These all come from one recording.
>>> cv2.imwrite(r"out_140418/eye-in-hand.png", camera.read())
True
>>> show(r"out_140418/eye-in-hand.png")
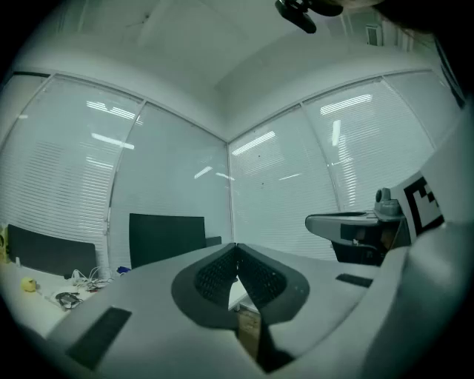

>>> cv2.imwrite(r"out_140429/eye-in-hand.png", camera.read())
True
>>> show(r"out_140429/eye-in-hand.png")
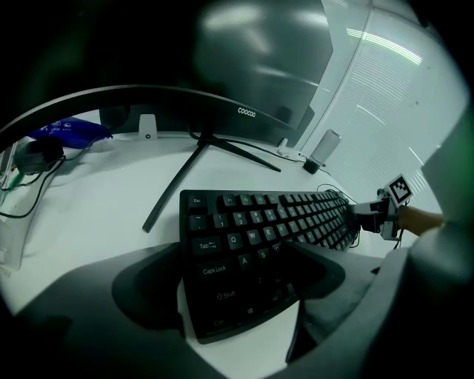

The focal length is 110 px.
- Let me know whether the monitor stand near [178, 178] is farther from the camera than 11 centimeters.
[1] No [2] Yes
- 2
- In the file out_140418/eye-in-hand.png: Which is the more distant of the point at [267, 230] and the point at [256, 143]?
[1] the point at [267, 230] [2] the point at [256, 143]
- 2
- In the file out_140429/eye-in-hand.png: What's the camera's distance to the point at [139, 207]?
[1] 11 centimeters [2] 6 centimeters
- 1
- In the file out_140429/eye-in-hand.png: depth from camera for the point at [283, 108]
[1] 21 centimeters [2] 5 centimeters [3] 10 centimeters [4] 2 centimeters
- 1
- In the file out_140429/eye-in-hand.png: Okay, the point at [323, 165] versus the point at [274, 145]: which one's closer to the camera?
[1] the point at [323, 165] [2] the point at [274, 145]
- 2
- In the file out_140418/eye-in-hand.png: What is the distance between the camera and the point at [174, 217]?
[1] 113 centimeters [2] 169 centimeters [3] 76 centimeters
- 3
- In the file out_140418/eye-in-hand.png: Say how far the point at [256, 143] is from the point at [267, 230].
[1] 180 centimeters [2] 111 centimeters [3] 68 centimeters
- 2
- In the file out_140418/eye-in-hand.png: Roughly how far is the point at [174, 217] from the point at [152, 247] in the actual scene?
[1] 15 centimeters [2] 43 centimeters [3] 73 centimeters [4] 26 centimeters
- 4
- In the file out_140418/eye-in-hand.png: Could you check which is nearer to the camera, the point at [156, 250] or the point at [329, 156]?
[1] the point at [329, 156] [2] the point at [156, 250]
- 2
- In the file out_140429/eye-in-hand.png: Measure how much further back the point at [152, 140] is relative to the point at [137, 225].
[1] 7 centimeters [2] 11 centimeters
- 2
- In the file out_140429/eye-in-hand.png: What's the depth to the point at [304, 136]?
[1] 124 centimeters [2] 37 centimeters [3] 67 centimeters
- 3
